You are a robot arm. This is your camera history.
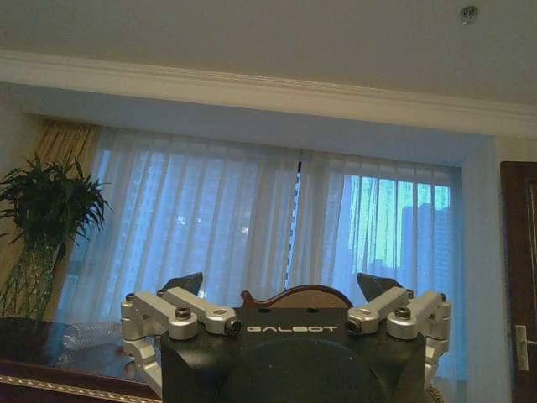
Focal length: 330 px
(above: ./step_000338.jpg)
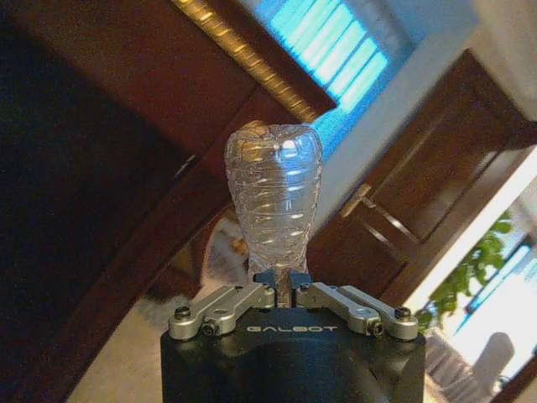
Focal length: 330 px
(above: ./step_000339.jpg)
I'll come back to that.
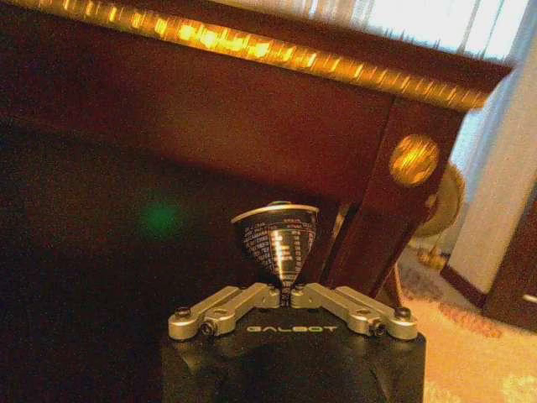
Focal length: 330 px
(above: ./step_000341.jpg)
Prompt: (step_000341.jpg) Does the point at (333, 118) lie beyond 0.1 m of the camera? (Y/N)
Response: Y

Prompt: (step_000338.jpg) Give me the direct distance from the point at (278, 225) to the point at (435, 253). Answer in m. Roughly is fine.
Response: 1.4 m

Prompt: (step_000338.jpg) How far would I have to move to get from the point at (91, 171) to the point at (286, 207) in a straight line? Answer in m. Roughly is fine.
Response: 1.9 m

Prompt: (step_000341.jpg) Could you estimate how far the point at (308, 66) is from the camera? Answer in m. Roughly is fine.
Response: 0.3 m

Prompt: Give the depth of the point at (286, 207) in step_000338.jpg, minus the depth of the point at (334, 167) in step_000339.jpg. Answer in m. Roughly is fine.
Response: 0.8 m

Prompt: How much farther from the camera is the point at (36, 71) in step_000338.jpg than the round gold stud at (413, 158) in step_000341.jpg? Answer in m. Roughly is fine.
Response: 2.2 m

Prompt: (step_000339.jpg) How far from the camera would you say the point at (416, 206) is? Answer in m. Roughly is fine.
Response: 2.1 m

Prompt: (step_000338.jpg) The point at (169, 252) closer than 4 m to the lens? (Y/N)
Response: Y

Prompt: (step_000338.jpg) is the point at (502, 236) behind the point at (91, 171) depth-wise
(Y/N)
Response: N

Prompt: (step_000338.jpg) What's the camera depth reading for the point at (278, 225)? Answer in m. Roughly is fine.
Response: 3.1 m

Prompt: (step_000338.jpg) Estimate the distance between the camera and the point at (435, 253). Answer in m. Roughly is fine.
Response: 3.0 m

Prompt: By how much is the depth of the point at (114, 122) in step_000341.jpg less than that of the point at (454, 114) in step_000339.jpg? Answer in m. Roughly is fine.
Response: 1.7 m

